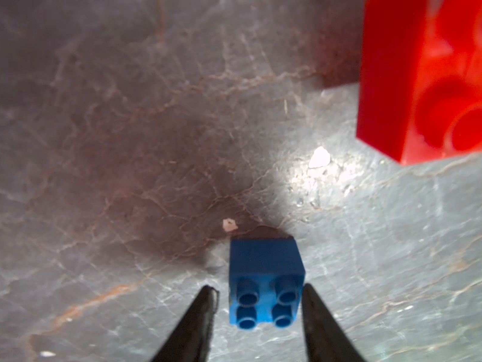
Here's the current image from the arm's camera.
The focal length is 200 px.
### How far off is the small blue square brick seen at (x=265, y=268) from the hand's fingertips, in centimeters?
Approx. 2.1 centimeters

